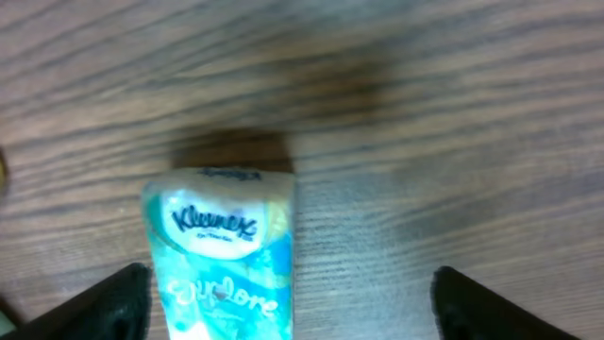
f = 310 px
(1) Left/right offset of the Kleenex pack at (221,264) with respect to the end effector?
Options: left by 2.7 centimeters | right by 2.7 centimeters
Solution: left by 2.7 centimeters
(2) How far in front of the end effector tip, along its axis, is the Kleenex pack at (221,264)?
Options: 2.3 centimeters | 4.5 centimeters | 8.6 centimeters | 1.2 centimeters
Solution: 1.2 centimeters
